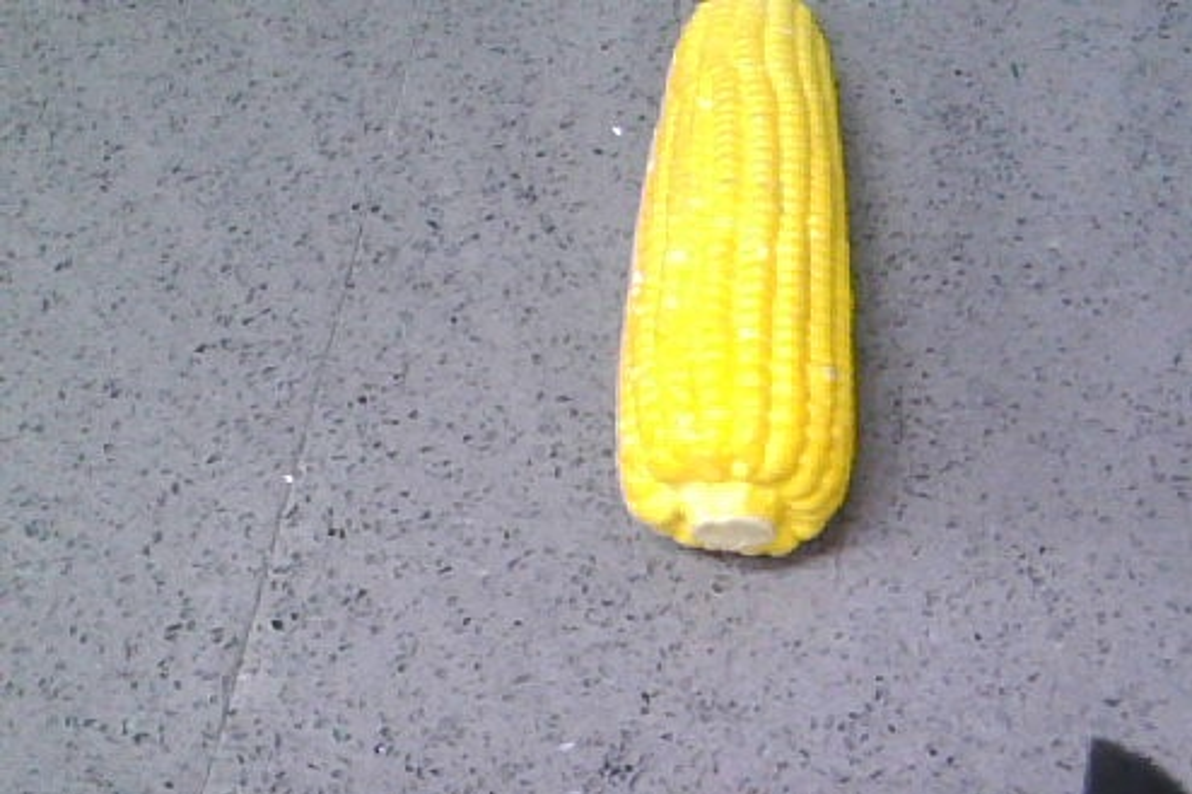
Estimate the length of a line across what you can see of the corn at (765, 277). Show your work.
Real size: about 4.8 cm
Opposite edges: (630, 277), (848, 277)
Size in pixels = 848 - 630 = 218 px
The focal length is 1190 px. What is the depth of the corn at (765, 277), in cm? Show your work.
Depth = focal length * real size / size in pixels = 1190 * 4.8 / 218 = 26.2 cm
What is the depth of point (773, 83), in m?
0.285
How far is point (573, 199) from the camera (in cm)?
32.6
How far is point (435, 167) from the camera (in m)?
0.331
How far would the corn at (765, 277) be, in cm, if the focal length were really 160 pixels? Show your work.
Depth = focal length * real size / size in pixels = 160 * 4.8 / 218 = 3.5 cm
